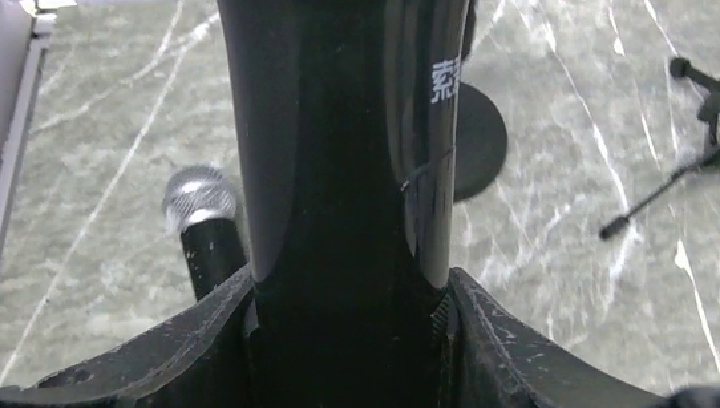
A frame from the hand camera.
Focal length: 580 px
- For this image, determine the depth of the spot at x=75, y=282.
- 424 millimetres
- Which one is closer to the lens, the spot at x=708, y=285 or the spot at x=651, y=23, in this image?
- the spot at x=708, y=285
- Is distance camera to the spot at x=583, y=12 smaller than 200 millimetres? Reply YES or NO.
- NO
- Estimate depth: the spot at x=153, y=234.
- 437 millimetres
